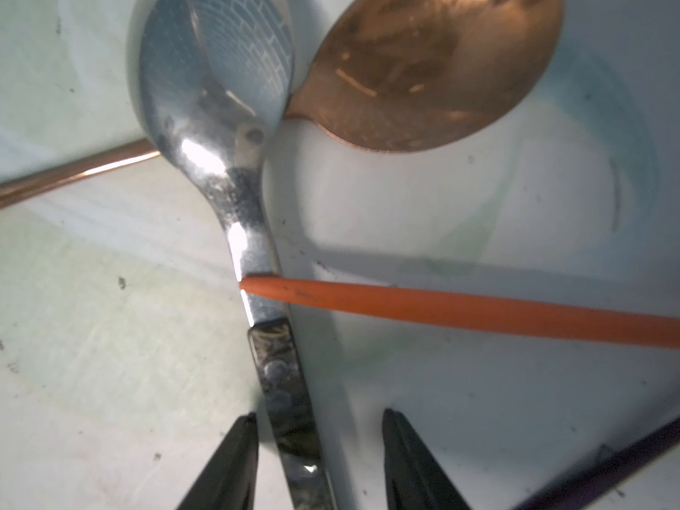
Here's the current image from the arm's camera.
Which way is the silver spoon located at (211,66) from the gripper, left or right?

left

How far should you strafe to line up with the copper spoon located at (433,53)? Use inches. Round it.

Estimate: 1 inch to the right.

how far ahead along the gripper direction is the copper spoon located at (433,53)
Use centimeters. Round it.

That'd be 2 centimeters.

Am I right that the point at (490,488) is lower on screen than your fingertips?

Yes.

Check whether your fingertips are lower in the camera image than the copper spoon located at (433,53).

Yes.

